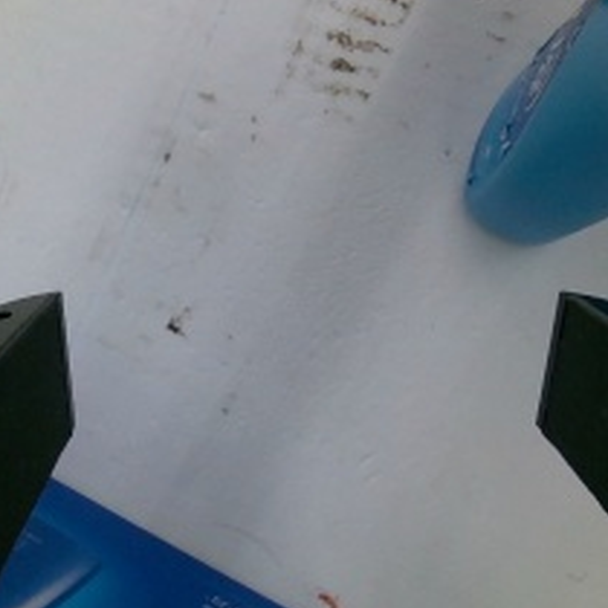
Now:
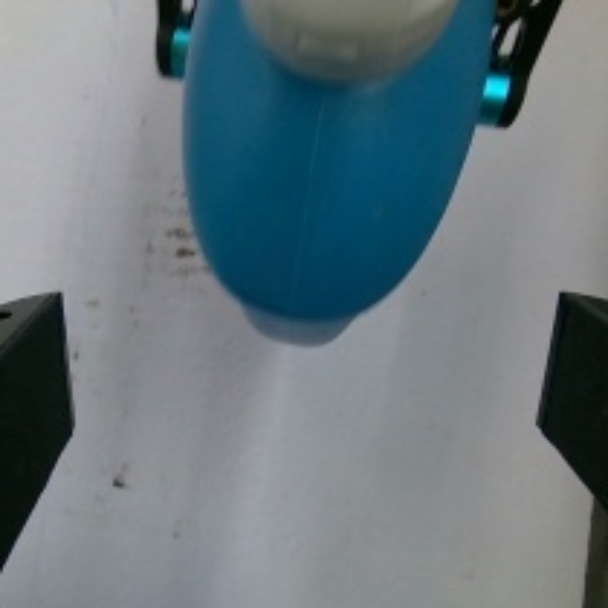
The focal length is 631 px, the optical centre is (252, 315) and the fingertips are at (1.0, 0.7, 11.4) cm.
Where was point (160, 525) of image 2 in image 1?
[209, 393]
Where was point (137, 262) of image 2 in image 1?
[278, 61]
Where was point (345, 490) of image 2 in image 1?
[454, 423]
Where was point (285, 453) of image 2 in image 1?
[393, 353]
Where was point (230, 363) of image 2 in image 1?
[358, 221]
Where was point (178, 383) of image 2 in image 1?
[284, 227]
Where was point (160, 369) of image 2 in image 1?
[267, 202]
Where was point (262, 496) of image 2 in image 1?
[346, 397]
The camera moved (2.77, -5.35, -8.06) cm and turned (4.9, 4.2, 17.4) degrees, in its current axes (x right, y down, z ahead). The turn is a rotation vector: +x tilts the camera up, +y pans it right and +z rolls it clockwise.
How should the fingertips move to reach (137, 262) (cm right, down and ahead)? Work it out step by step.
Match in image 1: (278, 61)
Lens distortion: small
With the camera's turn undone = (278, 61) rotated by (-4.9, -4.2, -17.4) degrees = (165, 131)
Parallax in y = 131 − 262 = -131 px
Pixels from centre = 131 − 315 = -184 px
Depth = (focal length × move down − pixels from centre × move ahead) ÷ parallax = (631 × (-5.35) − (-184) × (-8.06)) ÷ (-131) = (-3375.85 − 1483.04) ÷ (-131) = -4858.89 ÷ (-131) = 37.1 cm
Right of the camera = (x − centre x) × depth ÷ focal length = (137 − 252) × 37.1 ÷ 631 = -6.8 cm
Down from the camera = (y − centre y) × depth ÷ focal length = (262 − 315) × 37.1 ÷ 631 = -3.1 cm
Offset = (right, down, depth) − fingertips = (-6.8, -3.1, 37.1) − (1.0, 0.7, 11.4) = (-7.8, -3.8, 25.7) cm
If I closed now, would that point be between the fingertips? no
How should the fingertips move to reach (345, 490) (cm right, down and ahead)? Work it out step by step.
Match in image 1: (454, 423)
Lens distortion: small
With the camera's turn undone = (454, 423) rotated by (-4.9, -4.2, -17.4) degrees = (438, 417)
Parallax in x = 438 − 345 = 93 px
Pixels from centre = 438 − 252 = 186 px
Depth = (focal length × move right − pixels from centre × move ahead) ÷ parallax = (631 × 2.77 − 186 × (-8.06)) ÷ 93 = (1747.87 − (-1499.16)) ÷ 93 = 3247.03 ÷ 93 = 34.9 cm
Right of the camera = (x − centre x) × depth ÷ focal length = (345 − 252) × 34.9 ÷ 631 = 5.1 cm
Down from the camera = (y − centre y) × depth ÷ focal length = (490 − 315) × 34.9 ÷ 631 = 9.7 cm
Offset = (right, down, depth) − fingertips = (5.1, 9.7, 34.9) − (1.0, 0.7, 11.4) = (4.1, 9.0, 23.5) cm
If I closed now, would that point be between the fingertips? no
